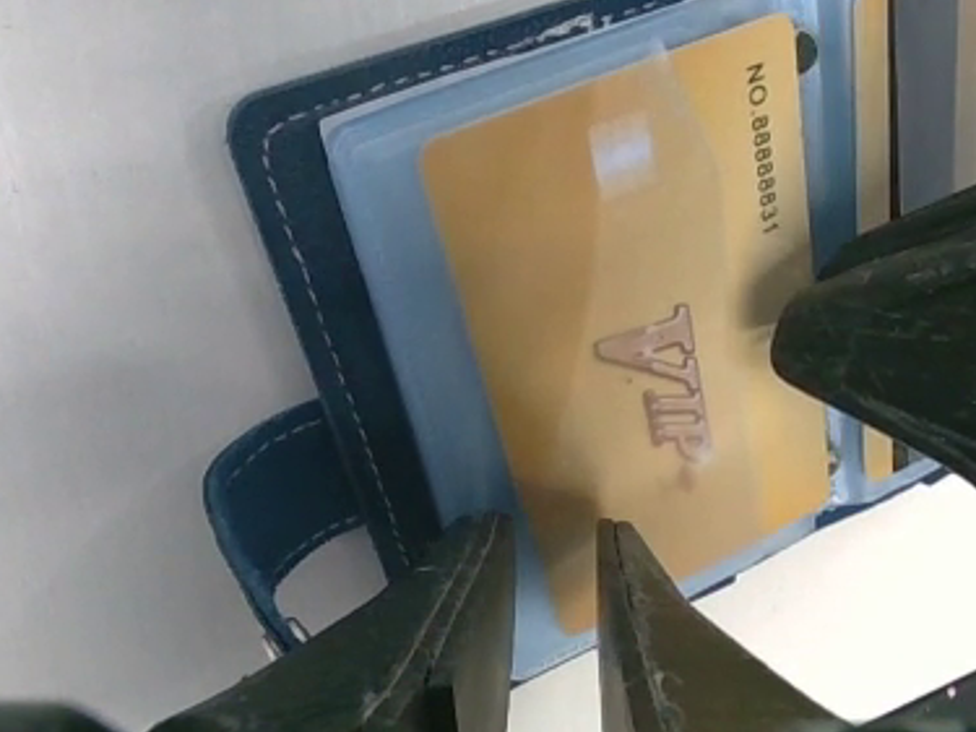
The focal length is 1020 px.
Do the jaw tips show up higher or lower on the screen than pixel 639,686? The jaw tips are higher in the photo.
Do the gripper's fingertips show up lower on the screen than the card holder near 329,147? Yes.
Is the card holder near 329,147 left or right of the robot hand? I'm going with left.
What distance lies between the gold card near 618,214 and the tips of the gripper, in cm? About 4.6 centimeters from the gold card near 618,214.
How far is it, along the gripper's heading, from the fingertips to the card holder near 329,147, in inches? The card holder near 329,147 is 0.6 inches ahead.
